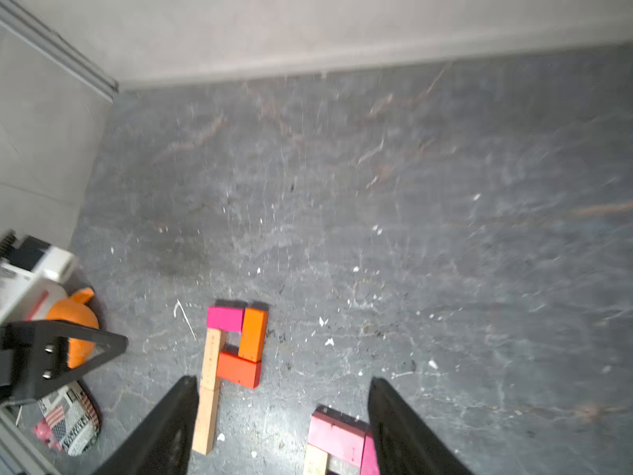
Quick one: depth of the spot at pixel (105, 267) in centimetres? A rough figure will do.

48 cm

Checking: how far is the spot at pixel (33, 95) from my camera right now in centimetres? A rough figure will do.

48 cm

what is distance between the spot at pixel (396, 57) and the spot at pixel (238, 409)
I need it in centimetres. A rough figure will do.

50 cm

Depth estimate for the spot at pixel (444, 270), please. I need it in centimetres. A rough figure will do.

32 cm

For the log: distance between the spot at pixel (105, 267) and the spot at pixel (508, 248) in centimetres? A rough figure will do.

64 cm

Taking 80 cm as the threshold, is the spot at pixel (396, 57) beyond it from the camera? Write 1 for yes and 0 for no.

0

